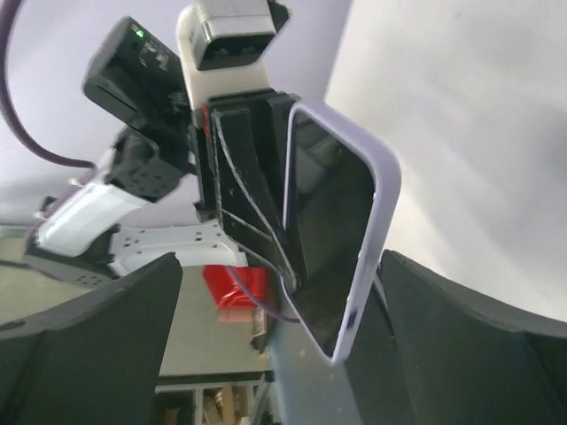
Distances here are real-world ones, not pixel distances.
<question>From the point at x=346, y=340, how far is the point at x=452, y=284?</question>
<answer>about 10.5 centimetres</answer>
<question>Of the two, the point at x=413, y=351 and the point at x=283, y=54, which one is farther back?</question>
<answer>the point at x=283, y=54</answer>
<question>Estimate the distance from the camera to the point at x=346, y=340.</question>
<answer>about 19.3 centimetres</answer>
